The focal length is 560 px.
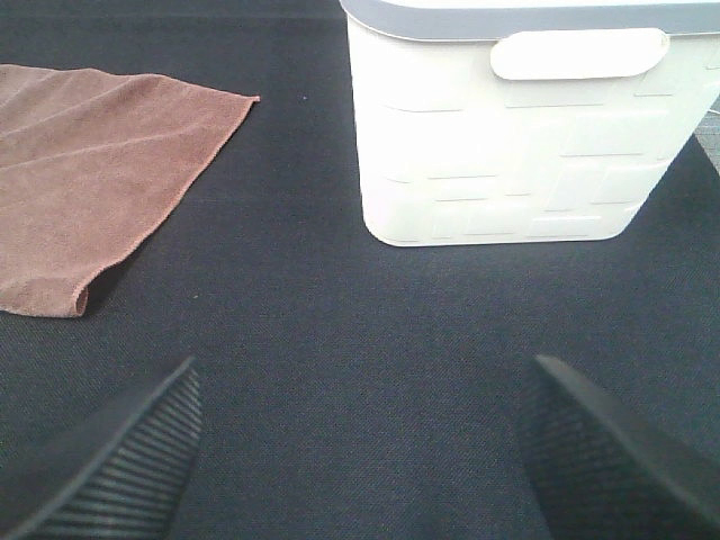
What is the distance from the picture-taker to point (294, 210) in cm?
43.4

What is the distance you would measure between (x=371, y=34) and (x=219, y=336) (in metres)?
0.208

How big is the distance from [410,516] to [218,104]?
0.378 metres

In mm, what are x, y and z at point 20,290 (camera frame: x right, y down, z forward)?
(-223, 27, 374)

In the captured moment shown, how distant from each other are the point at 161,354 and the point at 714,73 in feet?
1.151

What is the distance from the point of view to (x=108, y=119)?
495 millimetres

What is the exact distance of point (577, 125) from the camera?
0.318 metres

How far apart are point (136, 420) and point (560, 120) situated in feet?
0.939

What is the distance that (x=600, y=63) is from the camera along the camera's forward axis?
0.904ft

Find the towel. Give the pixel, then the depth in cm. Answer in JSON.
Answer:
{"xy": [91, 169], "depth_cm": 45.7}

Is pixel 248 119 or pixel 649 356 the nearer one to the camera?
pixel 649 356

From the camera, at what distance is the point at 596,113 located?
0.311m

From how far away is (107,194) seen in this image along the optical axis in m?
0.439

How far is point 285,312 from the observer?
1.237 feet

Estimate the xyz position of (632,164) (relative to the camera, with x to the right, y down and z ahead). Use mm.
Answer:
(167, -52, 348)

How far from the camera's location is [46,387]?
34.1 cm

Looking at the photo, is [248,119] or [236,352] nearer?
[236,352]

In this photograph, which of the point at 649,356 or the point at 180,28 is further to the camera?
the point at 180,28
